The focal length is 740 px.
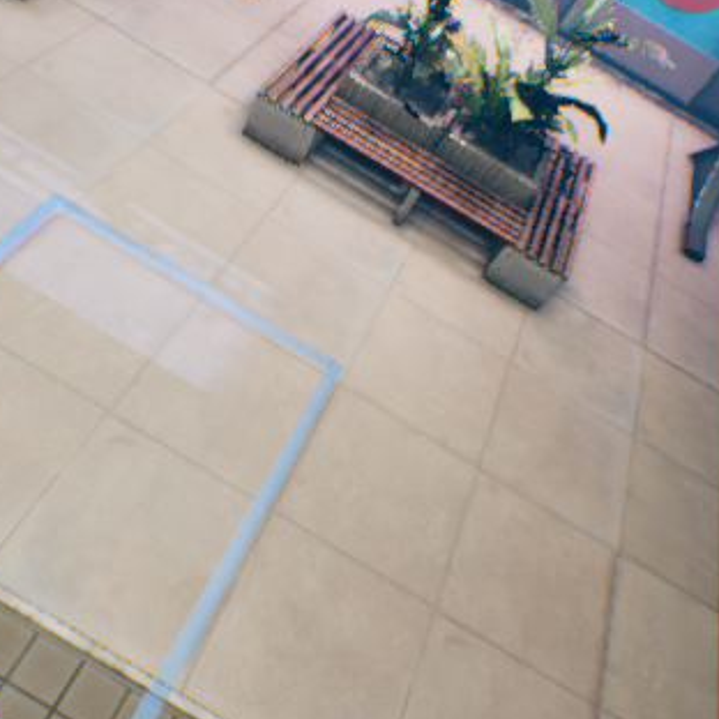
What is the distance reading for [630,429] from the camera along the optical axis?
8144 millimetres

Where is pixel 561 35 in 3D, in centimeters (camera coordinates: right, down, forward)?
(348, -572, 1331)

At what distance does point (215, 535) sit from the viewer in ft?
18.0

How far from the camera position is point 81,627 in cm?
472

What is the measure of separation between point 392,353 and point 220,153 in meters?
2.97

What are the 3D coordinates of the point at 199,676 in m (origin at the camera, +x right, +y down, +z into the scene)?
(-1.09, 2.12, 4.88)

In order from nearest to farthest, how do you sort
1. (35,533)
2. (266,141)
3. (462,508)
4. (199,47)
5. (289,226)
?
1. (35,533)
2. (462,508)
3. (289,226)
4. (266,141)
5. (199,47)

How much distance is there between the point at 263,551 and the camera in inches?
220

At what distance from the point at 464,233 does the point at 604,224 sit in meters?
2.56

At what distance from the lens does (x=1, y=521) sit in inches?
192

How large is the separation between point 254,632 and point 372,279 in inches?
155

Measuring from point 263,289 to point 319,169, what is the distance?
215cm

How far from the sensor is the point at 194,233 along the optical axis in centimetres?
716

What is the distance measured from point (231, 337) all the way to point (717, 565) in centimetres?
520

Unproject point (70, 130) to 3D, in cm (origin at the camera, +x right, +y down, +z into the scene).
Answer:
(-297, -234, 727)

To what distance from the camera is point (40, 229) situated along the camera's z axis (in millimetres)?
6409

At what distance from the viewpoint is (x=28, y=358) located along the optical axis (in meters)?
5.65

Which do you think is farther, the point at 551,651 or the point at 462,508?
the point at 462,508

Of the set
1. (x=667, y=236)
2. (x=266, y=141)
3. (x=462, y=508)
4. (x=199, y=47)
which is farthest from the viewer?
(x=667, y=236)

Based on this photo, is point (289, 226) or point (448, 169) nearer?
point (289, 226)

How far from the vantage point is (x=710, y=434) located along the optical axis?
8.67 meters

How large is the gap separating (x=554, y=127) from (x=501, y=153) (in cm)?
74

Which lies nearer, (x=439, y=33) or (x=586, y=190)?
(x=439, y=33)
